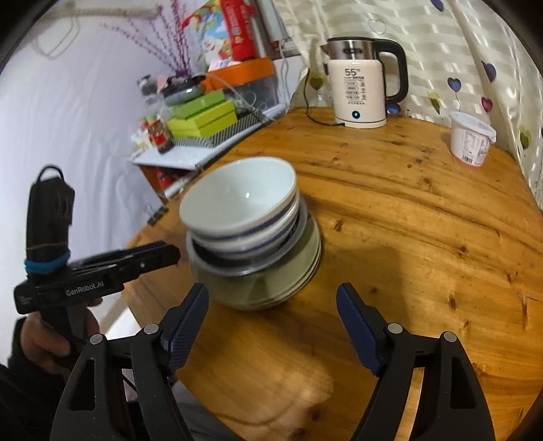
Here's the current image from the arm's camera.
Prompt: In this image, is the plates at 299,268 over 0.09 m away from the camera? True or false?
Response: True

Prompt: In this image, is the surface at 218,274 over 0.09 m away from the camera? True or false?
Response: True

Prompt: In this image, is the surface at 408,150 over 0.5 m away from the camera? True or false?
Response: False

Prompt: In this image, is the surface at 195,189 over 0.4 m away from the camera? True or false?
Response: False

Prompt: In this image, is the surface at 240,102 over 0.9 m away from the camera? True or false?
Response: False

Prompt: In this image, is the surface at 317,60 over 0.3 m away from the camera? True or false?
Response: True

